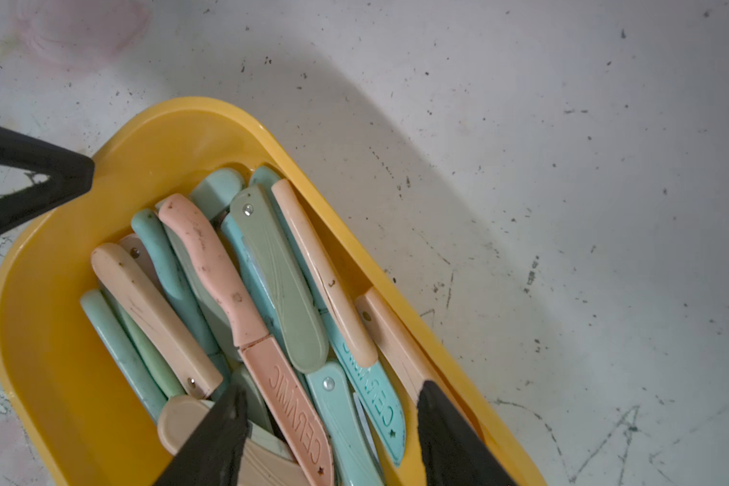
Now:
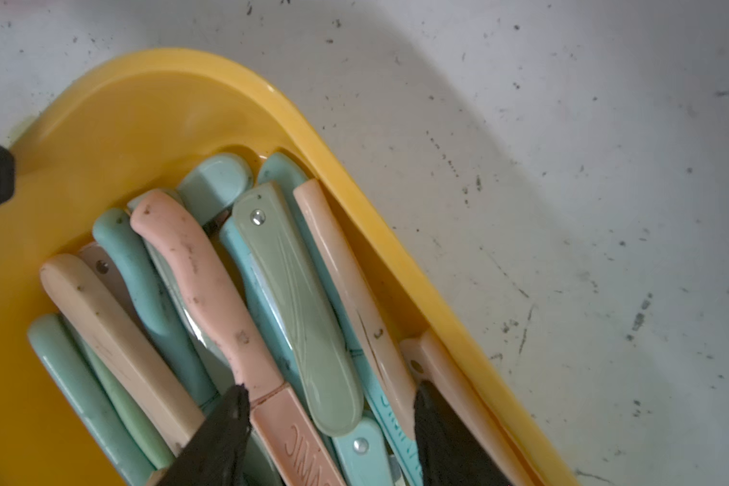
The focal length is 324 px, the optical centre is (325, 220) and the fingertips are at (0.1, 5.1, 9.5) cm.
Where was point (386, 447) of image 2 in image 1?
[348, 386]
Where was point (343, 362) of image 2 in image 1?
[312, 316]
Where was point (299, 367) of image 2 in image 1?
[279, 319]
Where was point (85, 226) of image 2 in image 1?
[124, 222]
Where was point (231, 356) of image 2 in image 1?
[229, 311]
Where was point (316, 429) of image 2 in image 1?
[293, 368]
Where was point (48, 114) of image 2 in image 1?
[113, 139]
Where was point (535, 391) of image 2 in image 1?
[461, 337]
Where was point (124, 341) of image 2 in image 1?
[152, 301]
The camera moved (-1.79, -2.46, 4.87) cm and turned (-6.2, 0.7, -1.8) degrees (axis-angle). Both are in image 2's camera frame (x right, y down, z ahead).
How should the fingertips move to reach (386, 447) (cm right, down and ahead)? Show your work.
Same point in image 1: (348, 386)
Lens distortion: small
Without the rotation = (348, 386) rotated by (6.2, -0.7, 1.8) degrees = (339, 344)
Shift in y = 344 − 447 = -103 px
Pixels from centre = 344 − 220 = 124 px
Depth = (focal length × move down − pixels from centre × move ahead) ÷ shift = (324 × (-2.46) − 124 × 4.87) ÷ (-103) = (-797.04 − 603.88) ÷ (-103) = -1400.92 ÷ (-103) = 13.6 cm
Right of the camera ≈ 2.5 cm
Down from the camera ≈ 8.9 cm
From the fingertips = (right, down, depth) − fingertips = (2.5, 8.9, 13.6) − (0.1, 5.1, 9.5) = (2.4, 3.8, 4.1) cm
Between the fingers? no
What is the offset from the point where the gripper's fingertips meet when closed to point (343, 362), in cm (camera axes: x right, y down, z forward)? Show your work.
Same point in image 1: (312, 316)
Lens distortion: small
Without the rotation = (312, 316) rotated by (6.2, -0.7, 1.8) degrees = (306, 278)
Shift in y = 278 − 362 = -84 px
Pixels from centre = 278 − 220 = 58 px
Depth = (focal length × move down − pixels from centre × move ahead) ÷ shift = (324 × (-2.46) − 58 × 4.87) ÷ (-84) = (-797.04 − 282.46) ÷ (-84) = -1079.5 ÷ (-84) = 12.9 cm
Right of the camera ≈ 0.7 cm
Down from the camera ≈ 5.3 cm
From the fingertips = (right, down, depth) − fingertips = (0.7, 5.3, 12.9) − (0.1, 5.1, 9.5) = (0.6, 0.2, 3.4) cm
Between the fingers? no
